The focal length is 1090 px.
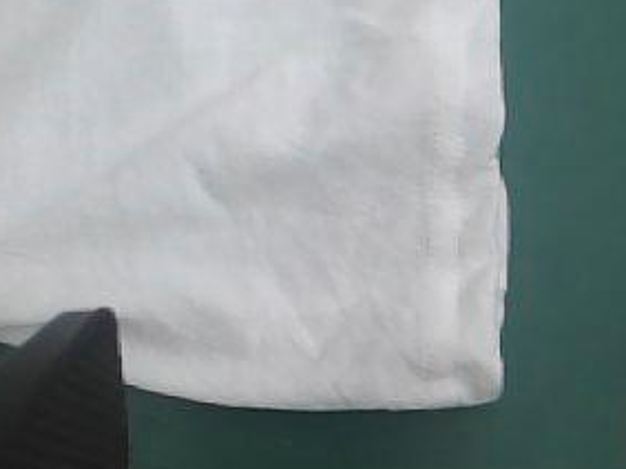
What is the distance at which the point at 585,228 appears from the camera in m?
0.310

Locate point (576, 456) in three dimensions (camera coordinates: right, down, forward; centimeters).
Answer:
(7.2, 6.0, 30.6)

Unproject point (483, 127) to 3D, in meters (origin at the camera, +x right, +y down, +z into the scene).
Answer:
(0.049, -0.031, 0.312)

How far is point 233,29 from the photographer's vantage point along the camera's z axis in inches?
12.26

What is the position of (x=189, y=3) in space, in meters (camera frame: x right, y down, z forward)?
(-0.036, -0.067, 0.312)

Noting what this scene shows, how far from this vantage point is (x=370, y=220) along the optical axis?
309mm

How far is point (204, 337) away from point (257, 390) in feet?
0.067

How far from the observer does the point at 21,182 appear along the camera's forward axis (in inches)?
12.05

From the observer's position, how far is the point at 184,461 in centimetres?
30.5

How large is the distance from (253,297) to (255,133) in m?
0.046

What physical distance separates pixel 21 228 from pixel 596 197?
16.1cm

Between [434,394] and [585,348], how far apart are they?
44 millimetres

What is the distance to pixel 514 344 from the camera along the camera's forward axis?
30.8cm

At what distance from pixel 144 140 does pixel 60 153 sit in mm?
23

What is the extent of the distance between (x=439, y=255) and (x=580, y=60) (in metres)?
0.071

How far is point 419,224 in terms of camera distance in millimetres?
309

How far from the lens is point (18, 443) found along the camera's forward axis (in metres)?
0.095

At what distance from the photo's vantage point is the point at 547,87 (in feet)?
1.026
